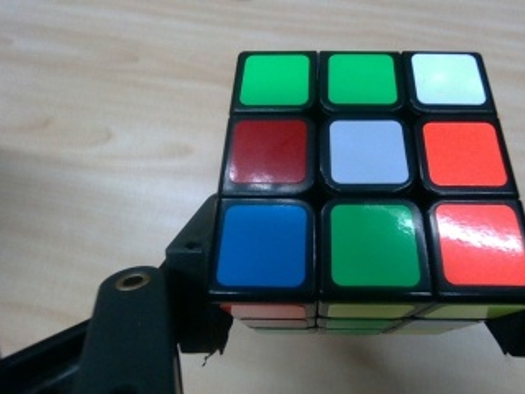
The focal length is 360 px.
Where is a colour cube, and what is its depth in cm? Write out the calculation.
Position in the image: (371, 240)
Opposite edges: (219, 192), (517, 192)
Apparent size = 517 - 219 = 298 px
Physical size ≈ 5.8 cm
Distance = focal length × physical size / apparent size = 360 × 5.8 / 298 = 7.0 cm
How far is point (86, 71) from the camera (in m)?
0.229
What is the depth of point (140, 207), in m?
0.178
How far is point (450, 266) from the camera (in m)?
0.062
